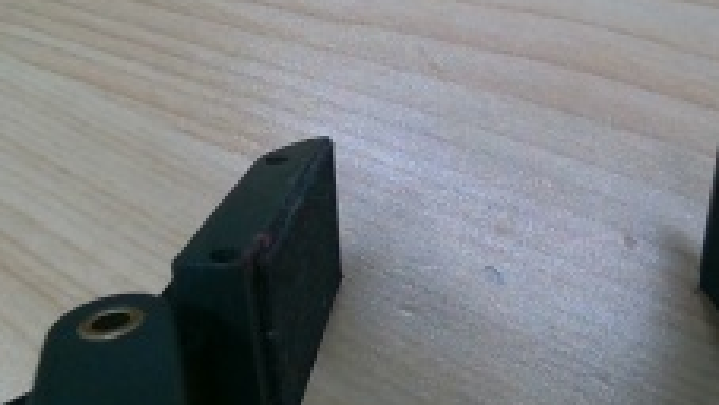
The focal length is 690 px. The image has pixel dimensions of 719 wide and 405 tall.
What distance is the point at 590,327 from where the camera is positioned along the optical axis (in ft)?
0.37

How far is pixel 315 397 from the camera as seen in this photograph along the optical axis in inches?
4.56

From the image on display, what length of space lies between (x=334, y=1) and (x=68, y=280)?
76 millimetres

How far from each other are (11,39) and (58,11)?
0.037 feet

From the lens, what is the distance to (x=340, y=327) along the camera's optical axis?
0.12m

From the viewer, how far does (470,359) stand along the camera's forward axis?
11.4 cm

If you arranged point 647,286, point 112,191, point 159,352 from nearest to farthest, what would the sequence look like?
point 159,352
point 647,286
point 112,191

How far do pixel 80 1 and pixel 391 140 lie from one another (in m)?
0.08

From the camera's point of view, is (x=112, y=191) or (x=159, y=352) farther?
(x=112, y=191)

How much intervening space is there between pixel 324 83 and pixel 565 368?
7.3 cm

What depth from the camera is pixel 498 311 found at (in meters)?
0.12

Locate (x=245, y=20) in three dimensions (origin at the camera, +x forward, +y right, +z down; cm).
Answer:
(15.2, -2.4, -3.9)

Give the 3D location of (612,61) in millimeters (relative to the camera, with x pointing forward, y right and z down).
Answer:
(135, 52, -29)

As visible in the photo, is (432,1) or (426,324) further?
(432,1)

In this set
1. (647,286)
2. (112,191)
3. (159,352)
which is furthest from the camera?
(112,191)

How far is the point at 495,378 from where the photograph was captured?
112 millimetres

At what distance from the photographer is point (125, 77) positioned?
0.492 ft

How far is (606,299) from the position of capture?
11.5 cm

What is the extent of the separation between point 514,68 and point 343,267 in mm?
53

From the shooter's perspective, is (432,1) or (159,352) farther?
(432,1)

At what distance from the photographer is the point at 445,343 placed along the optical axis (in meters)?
0.12

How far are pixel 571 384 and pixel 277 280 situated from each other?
59mm

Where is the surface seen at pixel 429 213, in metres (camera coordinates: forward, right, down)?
(0.126, 0.013, 0.002)
